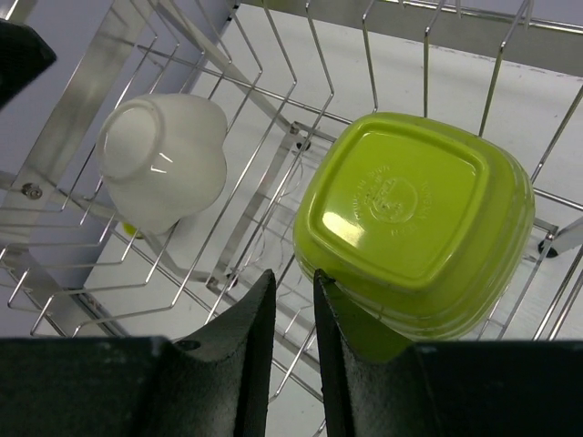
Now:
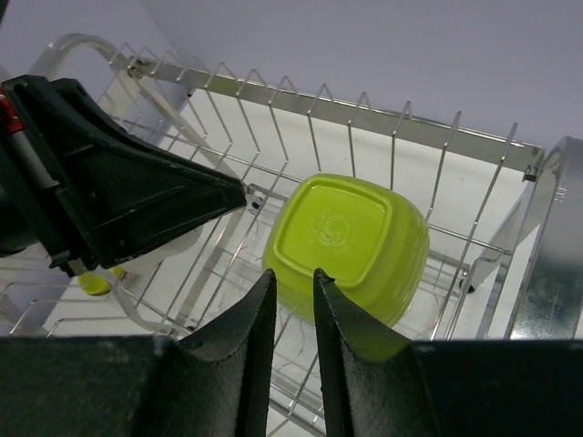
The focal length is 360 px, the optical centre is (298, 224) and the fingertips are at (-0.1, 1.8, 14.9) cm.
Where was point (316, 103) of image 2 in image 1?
[375, 4]
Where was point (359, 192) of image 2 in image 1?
[435, 142]
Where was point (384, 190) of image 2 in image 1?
[474, 139]
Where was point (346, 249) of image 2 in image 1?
[412, 229]
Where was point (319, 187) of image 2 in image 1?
[374, 133]
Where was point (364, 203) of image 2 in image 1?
[444, 159]
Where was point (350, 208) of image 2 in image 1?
[421, 166]
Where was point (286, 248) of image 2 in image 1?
[322, 220]
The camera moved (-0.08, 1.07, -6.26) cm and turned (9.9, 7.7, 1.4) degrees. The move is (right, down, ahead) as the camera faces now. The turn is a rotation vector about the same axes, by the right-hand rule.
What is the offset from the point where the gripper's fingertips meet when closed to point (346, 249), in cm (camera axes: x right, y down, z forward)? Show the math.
Match in image 1: (412, 229)
Lens distortion: small
Without the rotation = (412, 229) rotated by (-9.9, -7.7, -1.4) degrees = (363, 289)
Disparity in y = 289 − 249 = 40 px
Pixels from centre = 289 − 224 = 65 px
Depth = (focal length × move down − pixels from centre × move ahead) / disparity = (360 × 1.07 − 65 × (-6.26)) / 40 = (385.2 − (-406.9)) / 40 = 792.1 / 40 = 19.8 cm
Right of the camera = (x − centre x) × depth / focal length = (346 − 298) × 19.8 / 360 = 2.6 cm
Down from the camera = (y − centre y) × depth / focal length = (249 − 224) × 19.8 / 360 = 1.4 cm
Offset = (right, down, depth) − fingertips = (2.6, 1.4, 19.8) − (-0.1, 1.8, 14.9) = (2.7, -0.4, 4.9) cm
Between the fingers? no
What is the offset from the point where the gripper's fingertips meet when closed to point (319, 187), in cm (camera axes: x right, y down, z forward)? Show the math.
Match in image 1: (374, 133)
Lens distortion: small
Without the rotation = (374, 133) rotated by (-9.9, -7.7, -1.4) degrees = (322, 197)
Disparity in y = 197 − 187 = 10 px
Pixels from centre = 197 − 224 = -27 px
Depth = (focal length × move down − pixels from centre × move ahead) / disparity = (360 × 1.07 − (-27) × (-6.26)) / 10 = (385.2 − 169.02) / 10 = 216.18 / 10 = 21.6 cm
Right of the camera = (x − centre x) × depth / focal length = (319 − 298) × 21.6 / 360 = 1.3 cm
Down from the camera = (y − centre y) × depth / focal length = (187 − 224) × 21.6 / 360 = -2.2 cm
Offset = (right, down, depth) − fingertips = (1.3, -2.2, 21.6) − (-0.1, 1.8, 14.9) = (1.4, -4.0, 6.7) cm
Between the fingers? no
